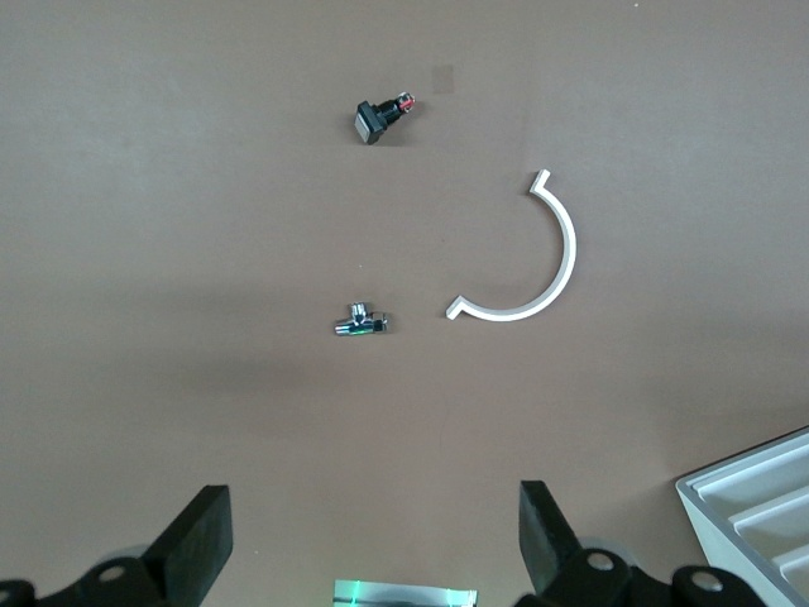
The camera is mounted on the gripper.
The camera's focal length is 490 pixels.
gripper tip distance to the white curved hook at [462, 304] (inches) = 16.3
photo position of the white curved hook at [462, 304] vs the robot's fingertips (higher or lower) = higher
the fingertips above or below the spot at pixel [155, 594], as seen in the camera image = above
